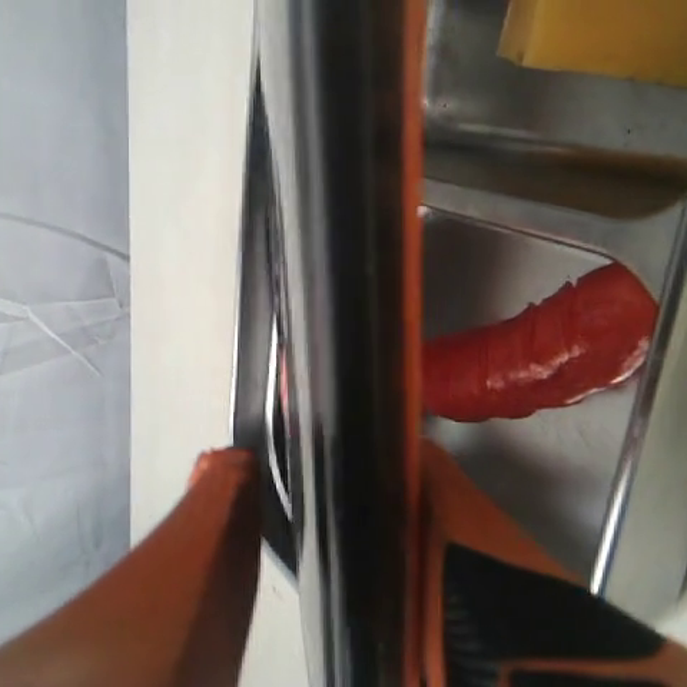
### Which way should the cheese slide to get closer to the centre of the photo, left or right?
Left

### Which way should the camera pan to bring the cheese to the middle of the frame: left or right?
Right

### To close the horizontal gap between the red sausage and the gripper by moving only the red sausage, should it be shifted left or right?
Left

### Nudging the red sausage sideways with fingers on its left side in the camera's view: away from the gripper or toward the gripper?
Away from the gripper

